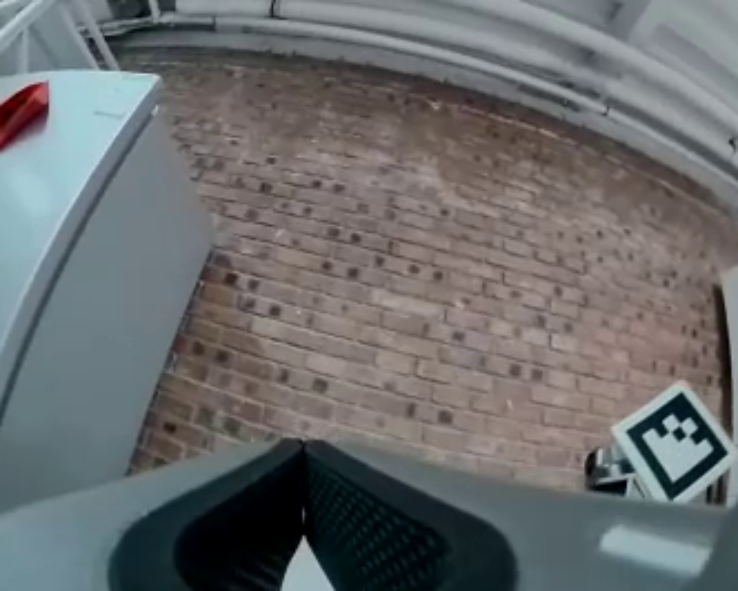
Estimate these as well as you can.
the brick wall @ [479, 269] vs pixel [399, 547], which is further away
brick wall @ [479, 269]
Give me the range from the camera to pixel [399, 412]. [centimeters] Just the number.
93.3
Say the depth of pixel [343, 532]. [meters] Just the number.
0.088
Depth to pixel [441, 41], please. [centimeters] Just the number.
118.3
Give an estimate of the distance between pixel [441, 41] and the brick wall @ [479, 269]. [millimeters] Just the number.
950
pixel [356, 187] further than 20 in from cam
yes
